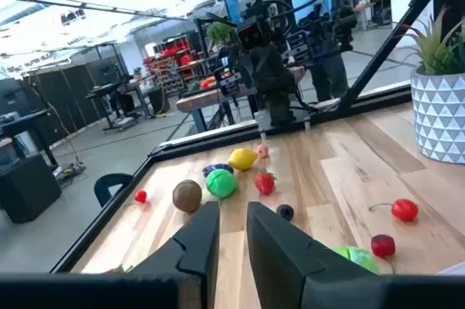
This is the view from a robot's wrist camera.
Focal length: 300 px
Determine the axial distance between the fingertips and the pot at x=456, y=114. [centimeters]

Roughly 27.4 cm.

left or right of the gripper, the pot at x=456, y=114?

Right.

